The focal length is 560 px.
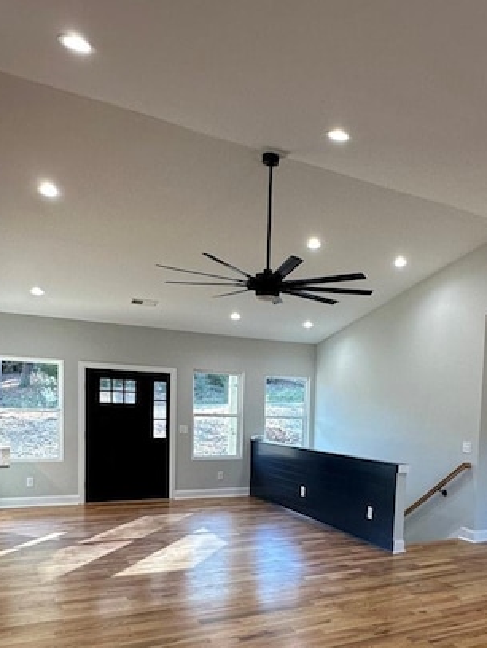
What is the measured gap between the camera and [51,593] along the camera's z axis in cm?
436

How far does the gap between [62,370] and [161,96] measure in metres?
5.70

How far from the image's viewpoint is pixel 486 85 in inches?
118

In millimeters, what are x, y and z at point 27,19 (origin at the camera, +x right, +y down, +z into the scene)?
(-963, -1355, 3247)

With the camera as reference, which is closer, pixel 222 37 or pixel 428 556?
pixel 222 37

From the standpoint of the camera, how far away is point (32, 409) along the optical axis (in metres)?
8.56

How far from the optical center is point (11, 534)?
6.42m

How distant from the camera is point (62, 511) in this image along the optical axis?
7.84m

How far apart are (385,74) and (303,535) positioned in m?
4.84

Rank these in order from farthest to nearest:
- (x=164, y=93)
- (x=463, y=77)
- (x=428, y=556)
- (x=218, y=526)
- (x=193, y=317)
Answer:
(x=193, y=317) > (x=218, y=526) > (x=428, y=556) > (x=164, y=93) > (x=463, y=77)

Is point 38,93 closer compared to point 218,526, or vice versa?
point 38,93

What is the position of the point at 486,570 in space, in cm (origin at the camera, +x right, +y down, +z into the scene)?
(230, 233, 472)

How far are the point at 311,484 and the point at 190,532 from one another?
1.71 meters

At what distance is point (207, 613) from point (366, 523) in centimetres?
262

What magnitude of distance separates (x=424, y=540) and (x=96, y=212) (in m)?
5.11

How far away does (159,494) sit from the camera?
8792 mm

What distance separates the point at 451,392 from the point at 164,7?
203 inches

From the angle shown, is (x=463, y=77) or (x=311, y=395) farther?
(x=311, y=395)

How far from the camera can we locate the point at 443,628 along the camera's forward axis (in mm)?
3414

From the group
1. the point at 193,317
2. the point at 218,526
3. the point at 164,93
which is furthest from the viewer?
the point at 193,317

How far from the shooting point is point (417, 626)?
3.45m

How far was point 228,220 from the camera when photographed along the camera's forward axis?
19.5 ft

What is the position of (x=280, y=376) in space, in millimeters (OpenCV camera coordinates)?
(690, 979, 9836)
